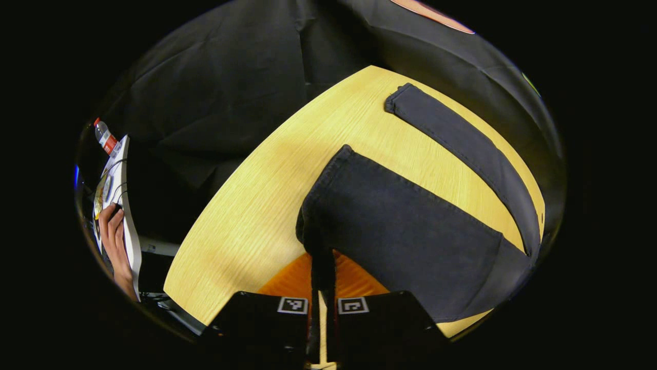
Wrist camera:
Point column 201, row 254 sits 5.2 inches from the camera.
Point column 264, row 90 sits 17.4 inches from the camera.
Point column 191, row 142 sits 18.5 inches from the camera.
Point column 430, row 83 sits 12.1 inches from the camera.
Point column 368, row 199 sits 6.6 inches from the camera.
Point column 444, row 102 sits 11.2 inches from the camera.
